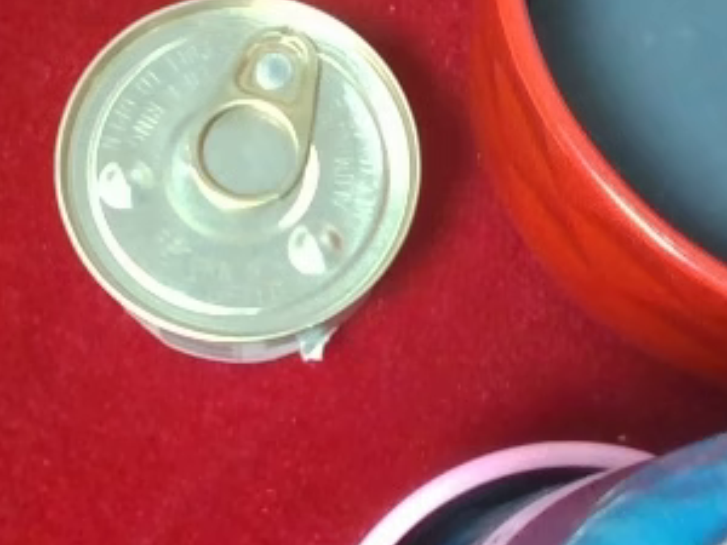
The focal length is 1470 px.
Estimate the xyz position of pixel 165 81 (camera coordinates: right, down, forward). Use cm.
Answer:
(-3.7, -3.6, 27.1)

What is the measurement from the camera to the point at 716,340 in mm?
255

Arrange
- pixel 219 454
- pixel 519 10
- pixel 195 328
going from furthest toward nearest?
pixel 219 454 → pixel 195 328 → pixel 519 10

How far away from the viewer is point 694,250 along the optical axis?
0.231 metres

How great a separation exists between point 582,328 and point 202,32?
0.095 metres

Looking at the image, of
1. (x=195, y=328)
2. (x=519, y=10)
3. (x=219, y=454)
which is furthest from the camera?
(x=219, y=454)

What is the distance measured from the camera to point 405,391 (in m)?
0.291

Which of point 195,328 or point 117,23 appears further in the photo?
point 117,23

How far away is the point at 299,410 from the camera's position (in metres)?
0.289

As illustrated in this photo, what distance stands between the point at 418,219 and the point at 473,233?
0.038 feet

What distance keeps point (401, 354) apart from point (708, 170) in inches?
2.85

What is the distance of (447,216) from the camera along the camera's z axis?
0.301 m

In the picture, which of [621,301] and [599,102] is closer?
[621,301]

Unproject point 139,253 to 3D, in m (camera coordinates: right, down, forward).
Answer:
(-0.041, -0.004, 0.264)

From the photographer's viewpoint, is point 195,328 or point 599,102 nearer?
point 195,328

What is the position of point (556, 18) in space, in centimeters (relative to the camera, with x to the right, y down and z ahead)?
(4.0, -5.2, 30.5)

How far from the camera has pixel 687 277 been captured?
9.17 inches

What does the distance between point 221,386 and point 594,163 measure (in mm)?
94

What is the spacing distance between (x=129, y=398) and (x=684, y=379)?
4.31 inches

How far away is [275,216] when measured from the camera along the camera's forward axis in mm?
267

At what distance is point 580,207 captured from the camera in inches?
9.72

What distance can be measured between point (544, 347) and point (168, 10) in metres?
0.099

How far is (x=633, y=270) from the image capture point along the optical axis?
25.0 centimetres
